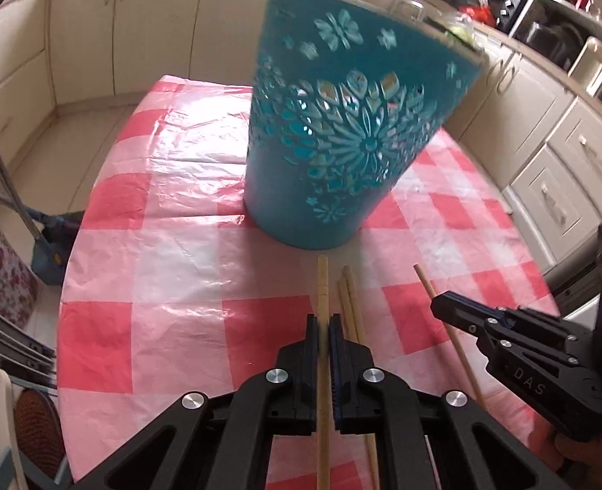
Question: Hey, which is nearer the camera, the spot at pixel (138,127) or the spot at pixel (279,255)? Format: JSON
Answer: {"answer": "spot at pixel (279,255)"}

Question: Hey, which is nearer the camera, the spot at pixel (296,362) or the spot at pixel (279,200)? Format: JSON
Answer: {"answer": "spot at pixel (296,362)"}

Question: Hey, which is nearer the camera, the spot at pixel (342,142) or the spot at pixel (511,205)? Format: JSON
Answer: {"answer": "spot at pixel (342,142)"}

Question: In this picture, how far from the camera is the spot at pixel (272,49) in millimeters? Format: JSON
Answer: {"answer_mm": 98}

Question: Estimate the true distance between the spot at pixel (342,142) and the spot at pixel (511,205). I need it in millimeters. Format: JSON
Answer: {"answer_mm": 925}

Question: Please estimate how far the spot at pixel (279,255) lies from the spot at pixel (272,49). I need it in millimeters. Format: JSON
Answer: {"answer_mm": 130}

